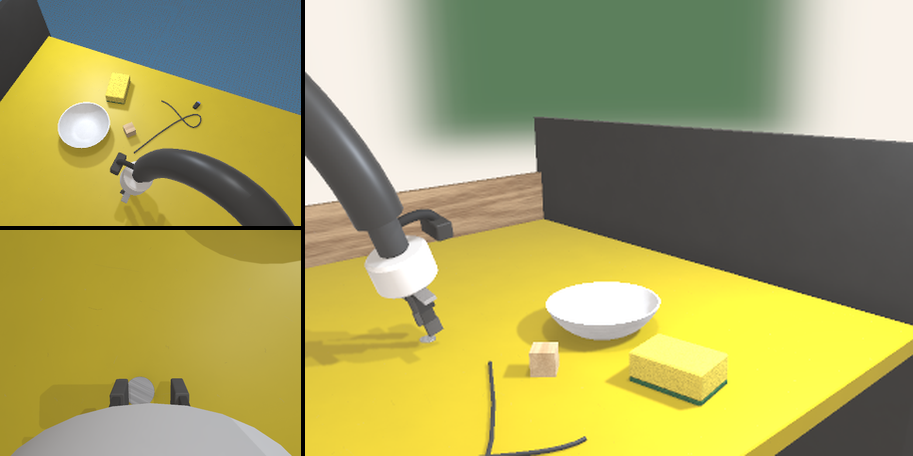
Q: Tell me the distance from the viewpoint to the coin seen at (140, 390). Tell me briefly.
A: 15.4 cm, roughly.
Q: Quick one: depth of point (208, 239)? Answer in a sentence.
A: The camera is 16.4 cm from point (208, 239).
Q: what depth is point (122, 280) at
Answer in a sentence.
A: It's about 16.8 cm away.
Q: Guess how far point (237, 379) is from the lens. Tell me briefly.
A: Close to 15.0 cm.
Q: What is the Euclidean distance between point (56, 325) and the coin seen at (140, 390)? Tell me briefly.
A: 9.0 cm
Q: Give the depth of point (3, 237) relative to the camera. Answer in a sentence.
A: The depth is 18.4 cm.
Q: Need depth of point (9, 394) from the camera. Tell me briefly.
A: Estimated at 16.6 cm.
